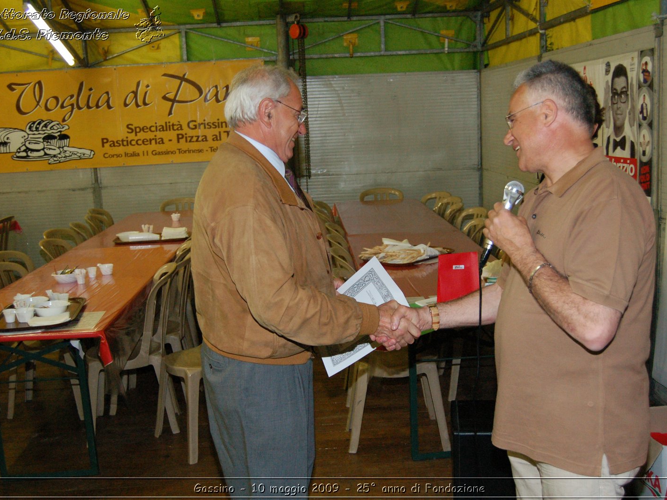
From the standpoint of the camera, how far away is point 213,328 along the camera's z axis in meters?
2.09

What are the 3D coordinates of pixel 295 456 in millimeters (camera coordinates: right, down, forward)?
(-128, 703, 2121)

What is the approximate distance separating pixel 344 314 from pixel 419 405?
8.31ft

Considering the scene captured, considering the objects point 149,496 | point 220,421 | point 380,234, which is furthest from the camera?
point 380,234

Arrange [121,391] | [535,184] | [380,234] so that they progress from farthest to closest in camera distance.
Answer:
1. [535,184]
2. [380,234]
3. [121,391]

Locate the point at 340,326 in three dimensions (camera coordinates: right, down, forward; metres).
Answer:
(0.02, 0.25, 2.03)

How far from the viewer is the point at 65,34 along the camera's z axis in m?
7.72

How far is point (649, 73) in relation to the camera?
4059 millimetres

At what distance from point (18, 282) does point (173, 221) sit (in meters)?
2.05

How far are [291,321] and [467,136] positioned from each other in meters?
7.16

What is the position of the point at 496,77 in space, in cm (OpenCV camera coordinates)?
(199, -210, 754)

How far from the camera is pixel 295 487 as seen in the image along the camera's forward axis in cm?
212

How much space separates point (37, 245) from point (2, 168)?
3.69 ft

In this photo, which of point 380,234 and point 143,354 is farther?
point 380,234

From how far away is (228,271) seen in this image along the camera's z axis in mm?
2006

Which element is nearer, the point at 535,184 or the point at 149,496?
the point at 149,496

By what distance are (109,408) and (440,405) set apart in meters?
2.40

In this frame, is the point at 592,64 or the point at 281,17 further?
the point at 281,17

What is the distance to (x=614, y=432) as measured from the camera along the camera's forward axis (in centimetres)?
165

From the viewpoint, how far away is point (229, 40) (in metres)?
8.17

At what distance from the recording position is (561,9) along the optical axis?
18.5ft

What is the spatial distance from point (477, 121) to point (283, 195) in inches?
276

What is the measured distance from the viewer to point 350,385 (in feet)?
14.1
